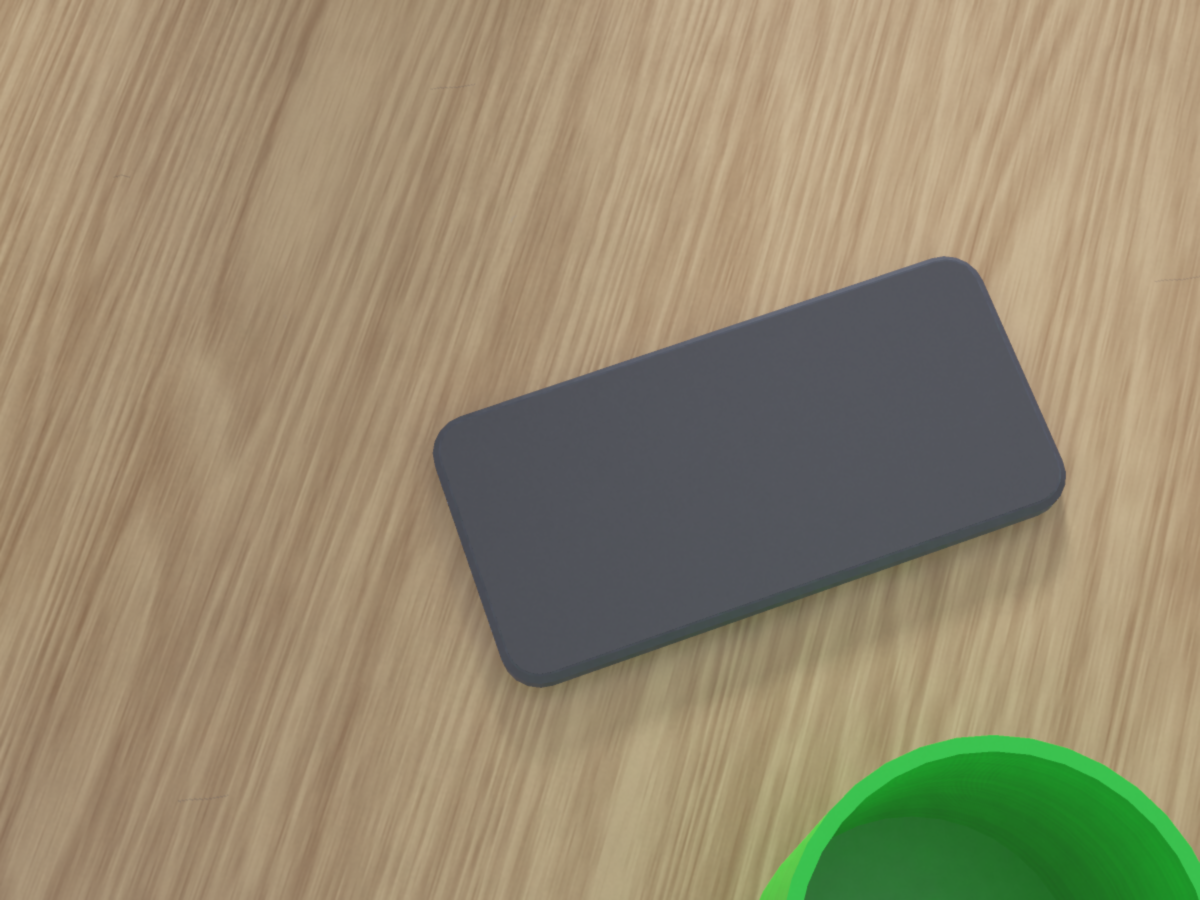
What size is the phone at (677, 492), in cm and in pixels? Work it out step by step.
Real span ~ 14.3 cm
Edges: (468, 564), (1023, 373)
Apparent span = sqrt((1023 - 468)**2 + (564 - 373)**2) = 587 px
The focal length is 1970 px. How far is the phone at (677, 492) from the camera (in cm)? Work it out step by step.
Depth = focal length * real span / apparent span = 1970 * 14.3 / 587 = 48.0 cm
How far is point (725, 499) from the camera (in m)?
0.472
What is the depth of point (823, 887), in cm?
44.9
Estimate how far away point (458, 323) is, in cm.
49.4
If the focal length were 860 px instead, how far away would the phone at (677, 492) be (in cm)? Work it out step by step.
Depth = focal length * real span / apparent span = 860 * 14.3 / 587 = 21.0 cm
